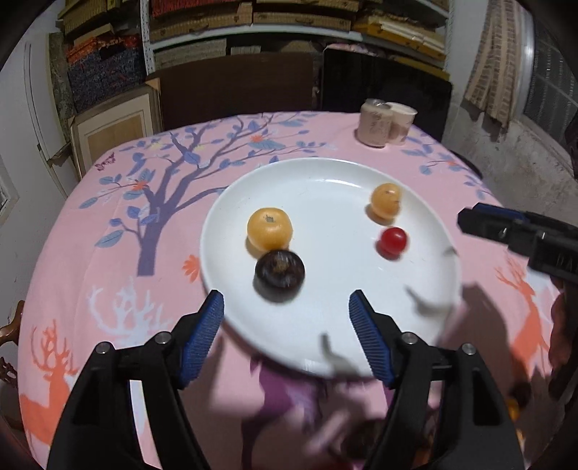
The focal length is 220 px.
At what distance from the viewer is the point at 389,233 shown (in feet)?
0.665

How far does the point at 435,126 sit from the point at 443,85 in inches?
13.29

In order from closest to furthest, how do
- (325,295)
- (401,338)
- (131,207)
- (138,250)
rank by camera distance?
(401,338)
(325,295)
(138,250)
(131,207)

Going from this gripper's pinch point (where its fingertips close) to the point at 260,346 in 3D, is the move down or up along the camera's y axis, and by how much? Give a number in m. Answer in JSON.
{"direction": "down", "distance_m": 0.033}

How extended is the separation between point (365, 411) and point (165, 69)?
1.382 metres

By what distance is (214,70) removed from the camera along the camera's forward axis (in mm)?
858

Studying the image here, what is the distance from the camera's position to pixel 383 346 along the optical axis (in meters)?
0.071

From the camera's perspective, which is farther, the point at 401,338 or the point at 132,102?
the point at 132,102

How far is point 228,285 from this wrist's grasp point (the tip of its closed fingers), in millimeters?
60

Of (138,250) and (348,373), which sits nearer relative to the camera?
(348,373)

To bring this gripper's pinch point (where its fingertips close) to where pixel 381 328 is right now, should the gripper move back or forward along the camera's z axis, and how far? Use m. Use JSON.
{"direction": "back", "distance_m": 0.051}

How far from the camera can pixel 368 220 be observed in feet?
0.815

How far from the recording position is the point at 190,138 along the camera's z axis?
398mm

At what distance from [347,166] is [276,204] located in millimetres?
113

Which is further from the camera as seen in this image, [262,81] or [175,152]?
[262,81]

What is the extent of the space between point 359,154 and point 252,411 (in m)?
0.405

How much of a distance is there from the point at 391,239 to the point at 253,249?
0.444 feet

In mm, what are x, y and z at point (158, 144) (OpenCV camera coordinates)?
(-274, -201, 390)

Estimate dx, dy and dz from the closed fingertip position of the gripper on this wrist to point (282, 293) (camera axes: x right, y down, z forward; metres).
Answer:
(-0.002, 0.007, 0.037)

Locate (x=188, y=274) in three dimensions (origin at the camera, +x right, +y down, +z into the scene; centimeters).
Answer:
(-9.5, 3.6, 20.0)

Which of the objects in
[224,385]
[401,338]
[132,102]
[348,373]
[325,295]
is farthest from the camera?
[132,102]

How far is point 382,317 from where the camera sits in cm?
8.6

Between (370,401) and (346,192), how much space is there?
23.7 centimetres

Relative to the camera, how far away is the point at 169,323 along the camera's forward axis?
0.549 feet

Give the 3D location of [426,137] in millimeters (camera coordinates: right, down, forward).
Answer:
(371, -263, 454)

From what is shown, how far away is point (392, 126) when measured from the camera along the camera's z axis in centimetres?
38.7

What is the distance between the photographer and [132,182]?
302 mm
